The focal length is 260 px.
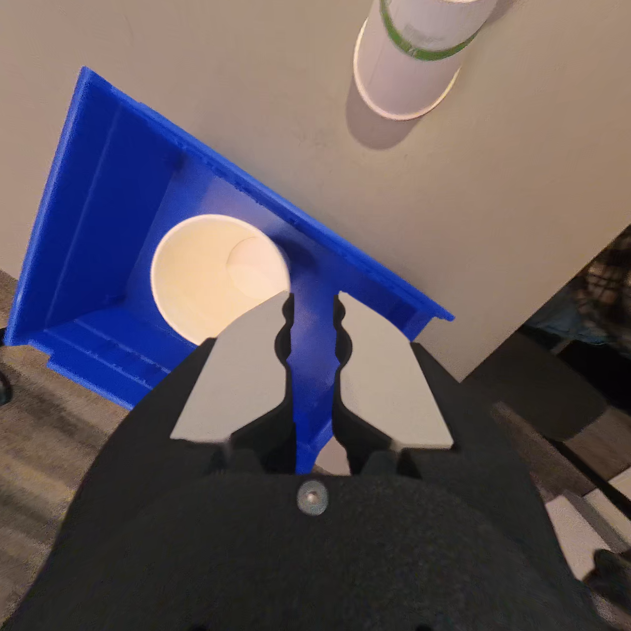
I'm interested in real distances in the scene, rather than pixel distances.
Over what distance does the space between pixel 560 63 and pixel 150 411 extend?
377 mm

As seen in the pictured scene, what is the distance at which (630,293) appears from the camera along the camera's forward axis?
0.340 metres

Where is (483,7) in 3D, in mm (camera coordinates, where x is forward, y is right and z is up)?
(138, 88, 161)

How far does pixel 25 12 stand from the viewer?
229 mm

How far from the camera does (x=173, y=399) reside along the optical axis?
0.071 meters

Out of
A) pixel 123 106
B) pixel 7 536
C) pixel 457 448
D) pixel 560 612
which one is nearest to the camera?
pixel 560 612

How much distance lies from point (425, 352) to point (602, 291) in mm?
473

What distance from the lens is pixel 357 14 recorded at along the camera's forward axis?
220mm

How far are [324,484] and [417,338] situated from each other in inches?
10.88

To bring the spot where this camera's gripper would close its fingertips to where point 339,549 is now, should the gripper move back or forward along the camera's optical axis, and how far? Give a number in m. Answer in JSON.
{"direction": "back", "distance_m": 0.101}

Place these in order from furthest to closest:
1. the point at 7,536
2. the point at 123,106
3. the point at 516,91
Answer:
the point at 7,536
the point at 516,91
the point at 123,106

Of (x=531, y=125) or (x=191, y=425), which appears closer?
(x=191, y=425)

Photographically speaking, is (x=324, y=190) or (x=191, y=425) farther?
(x=324, y=190)

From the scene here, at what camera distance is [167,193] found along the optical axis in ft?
0.871

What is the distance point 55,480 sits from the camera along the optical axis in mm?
1463

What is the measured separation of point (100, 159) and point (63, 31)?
15.6 centimetres

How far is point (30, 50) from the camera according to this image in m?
0.237

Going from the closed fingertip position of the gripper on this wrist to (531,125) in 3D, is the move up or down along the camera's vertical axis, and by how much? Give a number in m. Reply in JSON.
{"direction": "up", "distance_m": 0.160}

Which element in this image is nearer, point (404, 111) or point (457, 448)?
point (457, 448)

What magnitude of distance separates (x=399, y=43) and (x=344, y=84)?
0.263ft

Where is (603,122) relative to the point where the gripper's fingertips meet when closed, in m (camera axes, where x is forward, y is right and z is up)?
(0.090, 0.256, 0.160)

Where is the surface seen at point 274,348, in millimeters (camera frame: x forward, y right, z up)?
(89, -14, -11)

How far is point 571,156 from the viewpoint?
24.3 centimetres

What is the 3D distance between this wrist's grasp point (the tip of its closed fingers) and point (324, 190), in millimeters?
164

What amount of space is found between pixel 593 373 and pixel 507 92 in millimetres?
557

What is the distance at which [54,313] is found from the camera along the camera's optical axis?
23.2 centimetres

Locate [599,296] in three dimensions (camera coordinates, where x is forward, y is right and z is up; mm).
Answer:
(387, 415, 28)
